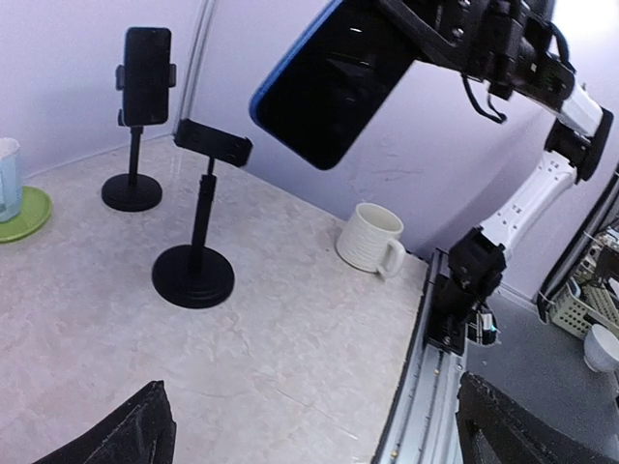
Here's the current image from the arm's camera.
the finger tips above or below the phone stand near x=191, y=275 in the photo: below
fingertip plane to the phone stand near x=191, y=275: 0.293 m
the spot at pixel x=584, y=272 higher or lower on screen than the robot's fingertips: higher
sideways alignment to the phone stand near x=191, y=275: 0.153 m to the left
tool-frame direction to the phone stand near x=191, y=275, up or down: down
